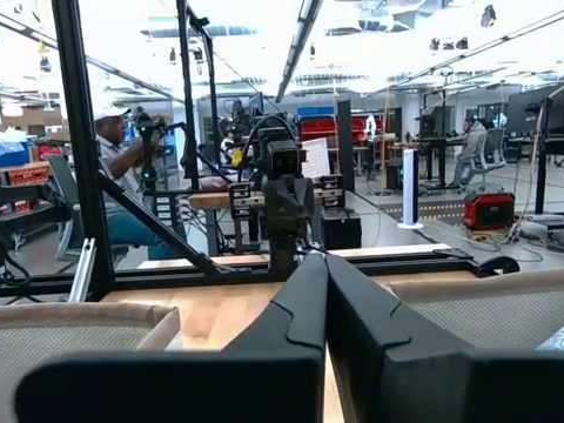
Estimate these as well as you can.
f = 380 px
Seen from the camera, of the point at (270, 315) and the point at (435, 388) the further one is the point at (270, 315).
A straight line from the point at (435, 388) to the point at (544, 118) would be 4693 mm long.
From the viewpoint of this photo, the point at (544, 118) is 3804 mm away.
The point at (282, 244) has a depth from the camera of 742 mm.
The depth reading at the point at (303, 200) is 592 mm.
